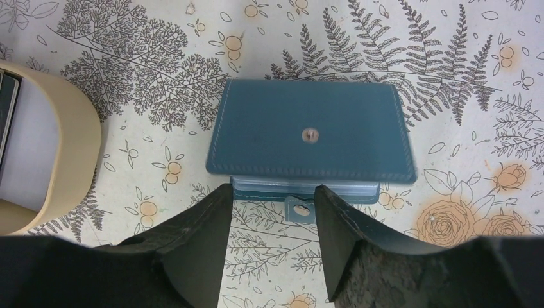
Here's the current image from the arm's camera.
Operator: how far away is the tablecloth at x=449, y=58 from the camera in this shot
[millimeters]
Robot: Depth: 183 millimeters.
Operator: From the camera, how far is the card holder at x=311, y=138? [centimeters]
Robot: Roughly 14.9 centimeters.
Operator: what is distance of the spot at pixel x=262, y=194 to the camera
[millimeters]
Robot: It's about 166 millimeters away.
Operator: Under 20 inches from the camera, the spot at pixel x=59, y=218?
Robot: yes
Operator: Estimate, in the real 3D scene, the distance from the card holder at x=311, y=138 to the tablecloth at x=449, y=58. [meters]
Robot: They're about 0.117 meters apart.
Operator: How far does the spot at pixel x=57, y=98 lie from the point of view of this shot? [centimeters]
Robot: Maybe 15.6 centimeters.
